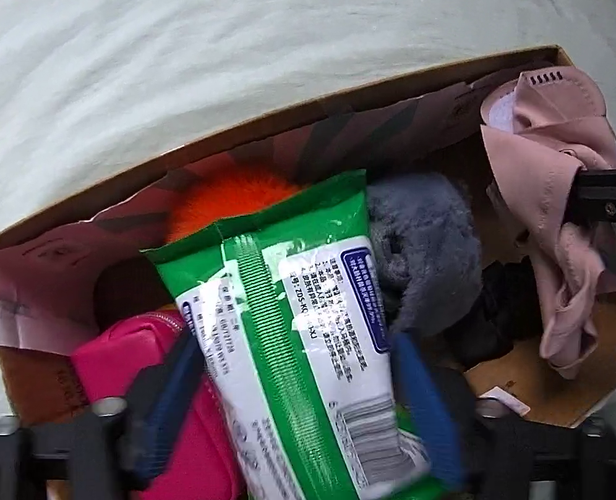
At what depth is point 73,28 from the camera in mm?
255

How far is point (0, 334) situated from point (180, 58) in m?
0.23

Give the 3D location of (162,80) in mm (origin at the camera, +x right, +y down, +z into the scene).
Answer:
(-106, -124, 245)

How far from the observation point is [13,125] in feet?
0.77

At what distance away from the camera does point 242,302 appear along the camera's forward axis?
116 mm

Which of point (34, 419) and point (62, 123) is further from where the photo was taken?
point (62, 123)

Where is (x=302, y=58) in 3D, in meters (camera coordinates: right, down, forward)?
(-0.003, -0.139, 0.253)

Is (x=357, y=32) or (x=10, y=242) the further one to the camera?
(x=357, y=32)

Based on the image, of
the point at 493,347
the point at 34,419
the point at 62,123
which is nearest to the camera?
the point at 34,419

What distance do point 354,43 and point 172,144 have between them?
154mm

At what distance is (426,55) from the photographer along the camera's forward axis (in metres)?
0.26

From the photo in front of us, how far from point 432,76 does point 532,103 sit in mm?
49

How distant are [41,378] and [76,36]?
0.29 meters

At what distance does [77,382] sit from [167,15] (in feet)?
0.92

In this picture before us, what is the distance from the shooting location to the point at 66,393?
0.14 meters

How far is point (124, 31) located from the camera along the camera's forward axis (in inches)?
9.99

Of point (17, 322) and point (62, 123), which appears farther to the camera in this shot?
point (62, 123)

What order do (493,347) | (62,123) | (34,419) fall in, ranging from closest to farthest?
1. (34,419)
2. (493,347)
3. (62,123)

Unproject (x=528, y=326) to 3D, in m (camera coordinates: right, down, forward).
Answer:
(0.124, 0.043, 0.187)

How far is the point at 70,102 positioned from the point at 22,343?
8.16 inches

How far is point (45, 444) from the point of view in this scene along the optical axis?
0.06 metres

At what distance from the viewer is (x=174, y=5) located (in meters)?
0.26

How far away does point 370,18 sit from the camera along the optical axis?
264mm
